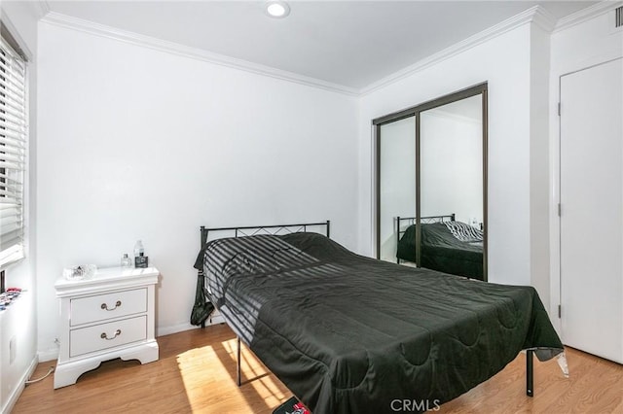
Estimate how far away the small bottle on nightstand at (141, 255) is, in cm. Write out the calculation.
Edge pixels: (140, 240), (139, 268)
Actual size: about 23.9 cm
Apparent size = sqrt((140 - 139)^2 + (268 - 240)^2) = 28 px
Focal length: about 310 px
Depth = focal length * actual size / apparent size = 310 * 23.9 / 28 = 264.6 cm
